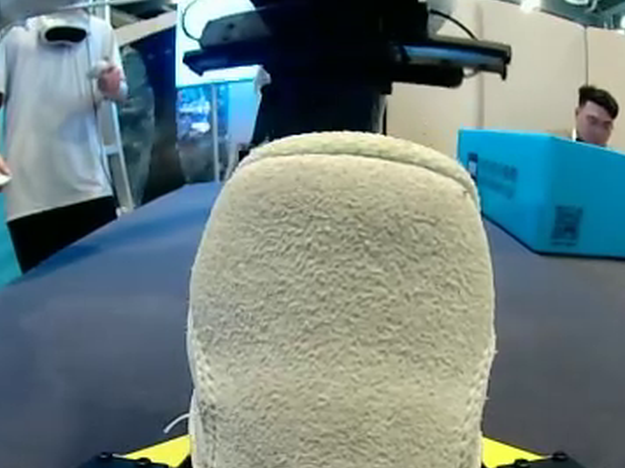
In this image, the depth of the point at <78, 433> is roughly 0.14 m.
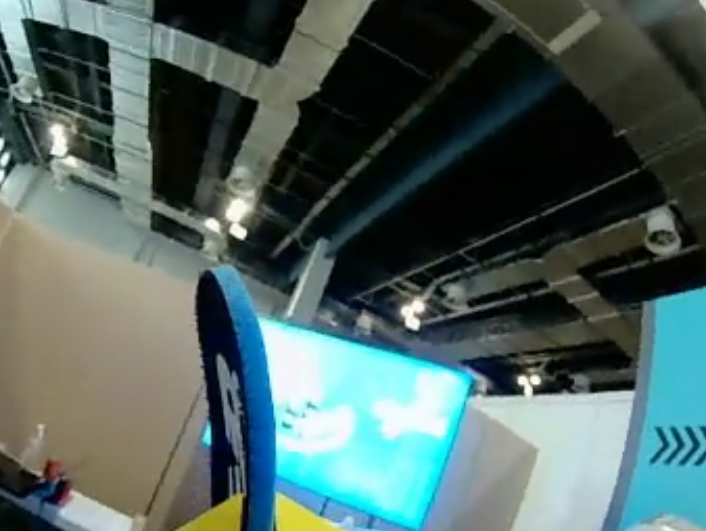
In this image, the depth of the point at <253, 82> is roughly 5.61 m.
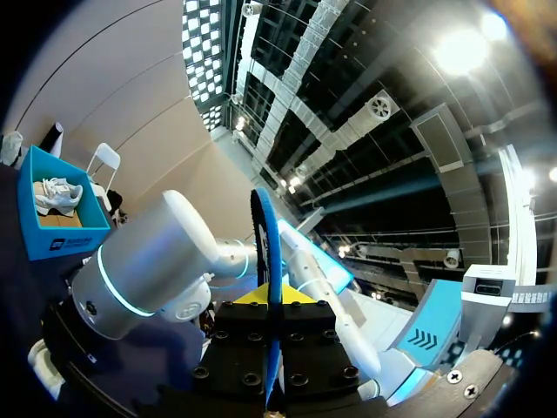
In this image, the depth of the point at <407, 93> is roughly 3.25 m.
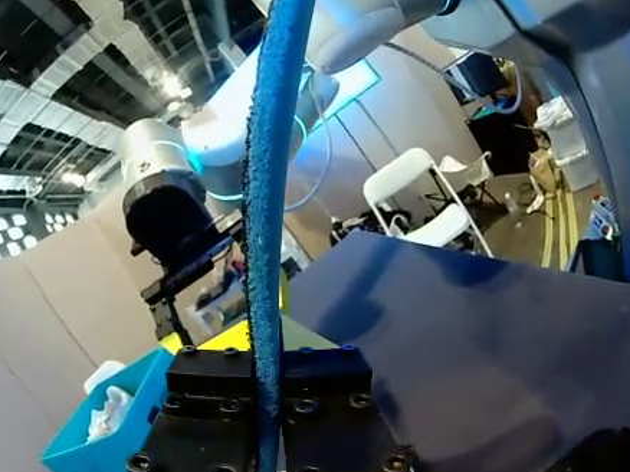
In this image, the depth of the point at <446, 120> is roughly 2.28 m.
